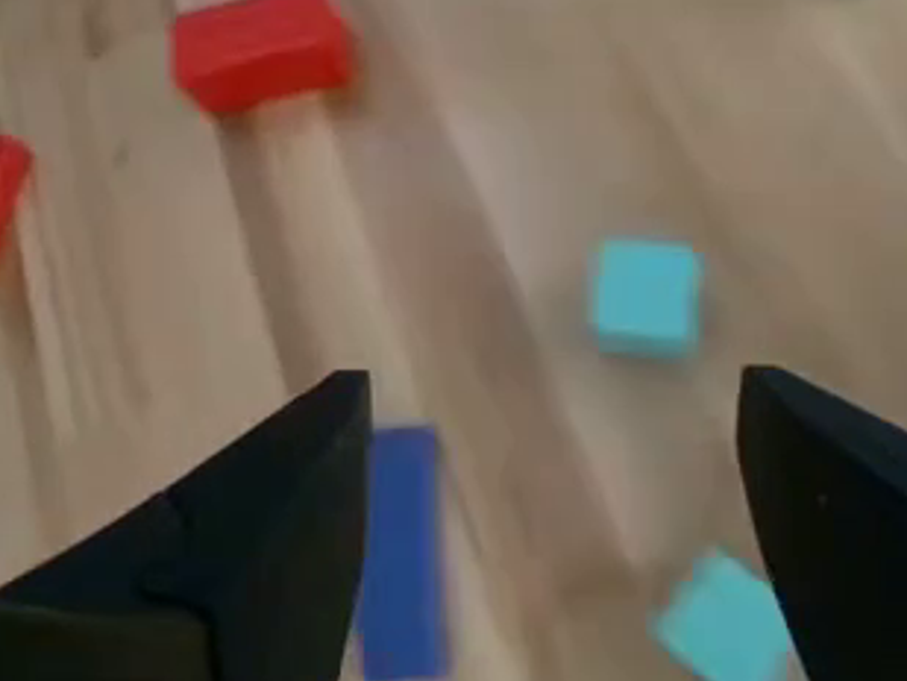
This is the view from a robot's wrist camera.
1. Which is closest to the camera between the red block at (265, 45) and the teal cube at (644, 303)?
The teal cube
